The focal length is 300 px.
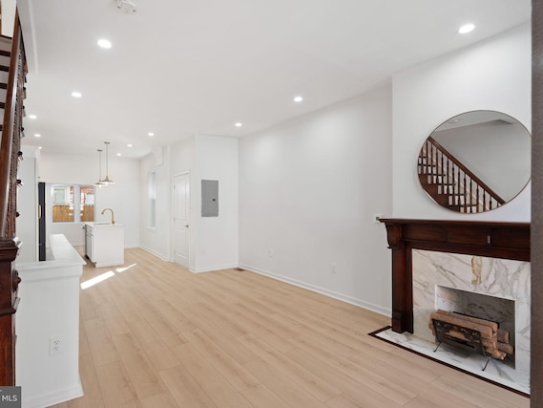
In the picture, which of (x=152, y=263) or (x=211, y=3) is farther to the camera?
(x=152, y=263)

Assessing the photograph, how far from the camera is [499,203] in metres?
2.67

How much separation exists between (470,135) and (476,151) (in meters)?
0.16

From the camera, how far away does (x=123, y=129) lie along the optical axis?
5832mm

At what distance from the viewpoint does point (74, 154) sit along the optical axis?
8548mm

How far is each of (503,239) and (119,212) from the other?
9.48 m

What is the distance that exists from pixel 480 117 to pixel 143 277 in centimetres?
561

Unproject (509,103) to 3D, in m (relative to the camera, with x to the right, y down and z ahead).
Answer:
(2.01, -0.85, 2.63)

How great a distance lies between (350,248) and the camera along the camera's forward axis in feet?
13.8

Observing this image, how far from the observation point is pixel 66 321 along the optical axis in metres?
2.13

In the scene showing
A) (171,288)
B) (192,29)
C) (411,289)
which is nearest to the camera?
(192,29)

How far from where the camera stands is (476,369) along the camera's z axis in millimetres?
2538

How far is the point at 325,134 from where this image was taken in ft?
15.1

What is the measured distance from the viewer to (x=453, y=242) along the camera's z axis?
9.53 ft

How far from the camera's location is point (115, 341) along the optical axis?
3013mm

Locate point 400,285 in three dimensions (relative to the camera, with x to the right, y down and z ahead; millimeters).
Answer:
(1369, 865, 3263)

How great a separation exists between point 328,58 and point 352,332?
2.88 metres

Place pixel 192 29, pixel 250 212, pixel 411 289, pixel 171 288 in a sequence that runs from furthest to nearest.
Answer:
pixel 250 212, pixel 171 288, pixel 411 289, pixel 192 29

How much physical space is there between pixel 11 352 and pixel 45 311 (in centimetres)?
109

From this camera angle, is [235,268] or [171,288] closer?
[171,288]

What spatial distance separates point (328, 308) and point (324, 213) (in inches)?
53.6

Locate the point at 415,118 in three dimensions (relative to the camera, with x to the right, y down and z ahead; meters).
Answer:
(1.52, -0.91, 3.24)

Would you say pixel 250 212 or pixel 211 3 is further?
pixel 250 212
